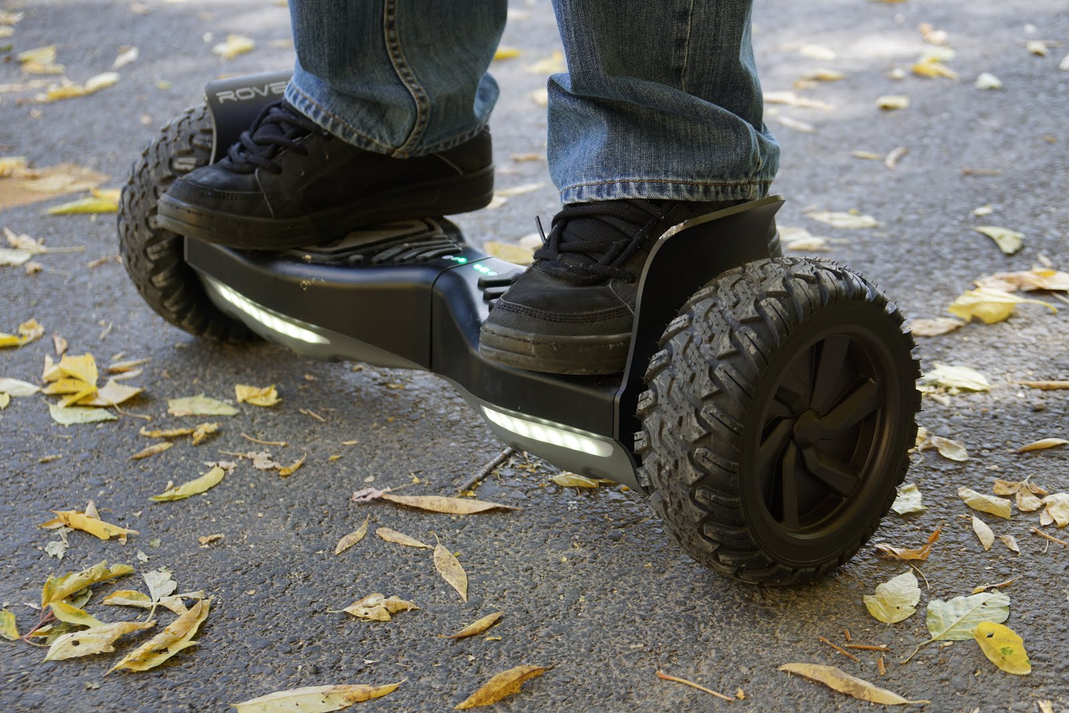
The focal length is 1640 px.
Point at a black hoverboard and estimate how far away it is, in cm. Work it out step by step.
Pixel: (691, 395)
Opposite edges: (124, 208), (904, 454)
Apparent size = √((904 − 124)² + (454 − 208)²) = 818 px
True size ≈ 56.1 cm
Distance = focal length × true size ÷ apparent size = 1640 × 56.1 ÷ 818 = 112.5 cm
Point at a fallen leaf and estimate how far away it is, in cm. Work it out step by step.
Pixel: (434, 502)
Opposite edges: (353, 494), (520, 509)
Apparent size = √((520 − 353)² + (509 − 494)²) = 168 px
True size ≈ 12.8 cm
Distance = focal length × true size ÷ apparent size = 1640 × 12.8 ÷ 168 = 125.0 cm
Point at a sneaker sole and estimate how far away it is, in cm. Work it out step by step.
Pixel: (331, 217)
Opposite edges: (164, 226), (491, 194)
Apparent size = √((491 − 164)² + (226 − 194)²) = 329 px
True size ≈ 27.1 cm
Distance = focal length × true size ÷ apparent size = 1640 × 27.1 ÷ 329 = 135.1 cm
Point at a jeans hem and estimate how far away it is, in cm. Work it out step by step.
Pixel: (663, 189)
Opposite edges: (560, 192), (768, 189)
Apparent size = √((768 − 560)² + (192 − 189)²) = 208 px
True size ≈ 14.4 cm
Distance = focal length × true size ÷ apparent size = 1640 × 14.4 ÷ 208 = 113.5 cm
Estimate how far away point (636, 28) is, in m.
1.117
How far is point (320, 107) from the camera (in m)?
1.331
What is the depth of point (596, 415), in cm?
110.5
